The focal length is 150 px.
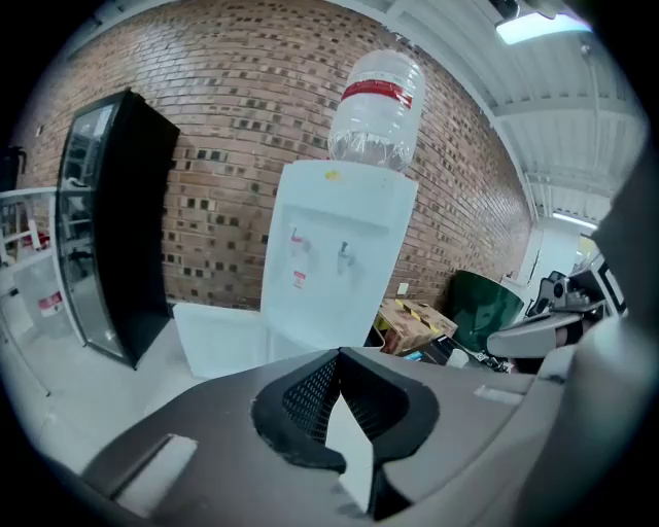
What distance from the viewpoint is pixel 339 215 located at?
0.284 m

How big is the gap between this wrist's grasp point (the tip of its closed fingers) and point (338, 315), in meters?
0.230

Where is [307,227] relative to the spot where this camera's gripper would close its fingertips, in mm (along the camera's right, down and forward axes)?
(-57, -131, 206)

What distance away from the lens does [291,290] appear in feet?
1.259

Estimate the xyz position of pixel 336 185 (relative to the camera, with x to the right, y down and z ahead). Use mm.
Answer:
(11, -150, 273)

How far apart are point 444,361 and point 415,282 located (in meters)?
0.690

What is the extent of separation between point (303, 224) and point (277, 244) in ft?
0.276

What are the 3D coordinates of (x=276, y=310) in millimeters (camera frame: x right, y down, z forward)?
(-146, 122, 397)

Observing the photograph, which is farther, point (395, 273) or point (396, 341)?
point (395, 273)

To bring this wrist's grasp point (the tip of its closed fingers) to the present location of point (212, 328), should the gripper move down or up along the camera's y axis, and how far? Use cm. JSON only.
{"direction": "down", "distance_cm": 14.5}

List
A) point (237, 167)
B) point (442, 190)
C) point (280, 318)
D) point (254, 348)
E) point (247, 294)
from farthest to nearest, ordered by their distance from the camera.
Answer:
point (442, 190) > point (247, 294) > point (237, 167) > point (254, 348) > point (280, 318)

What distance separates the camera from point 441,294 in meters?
1.299

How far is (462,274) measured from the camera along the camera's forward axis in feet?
3.529

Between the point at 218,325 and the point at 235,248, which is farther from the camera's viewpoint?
the point at 235,248

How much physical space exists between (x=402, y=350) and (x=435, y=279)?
2.632 feet

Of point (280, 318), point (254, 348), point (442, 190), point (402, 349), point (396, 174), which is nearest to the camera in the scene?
point (396, 174)

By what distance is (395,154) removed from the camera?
0.306 metres

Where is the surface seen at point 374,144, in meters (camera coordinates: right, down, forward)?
(0.098, -0.272, 0.291)

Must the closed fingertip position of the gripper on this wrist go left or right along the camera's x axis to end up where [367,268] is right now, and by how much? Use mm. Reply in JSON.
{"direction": "right", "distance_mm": 61}

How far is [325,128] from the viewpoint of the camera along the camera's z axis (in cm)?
61.2

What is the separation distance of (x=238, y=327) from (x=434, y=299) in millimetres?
1519

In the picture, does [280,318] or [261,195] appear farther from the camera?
[261,195]

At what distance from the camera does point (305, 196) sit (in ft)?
0.990

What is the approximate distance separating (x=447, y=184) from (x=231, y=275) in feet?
5.039

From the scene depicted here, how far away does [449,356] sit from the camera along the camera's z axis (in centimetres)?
54.2

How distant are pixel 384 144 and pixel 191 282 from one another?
1018 mm

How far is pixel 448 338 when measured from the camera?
679 millimetres
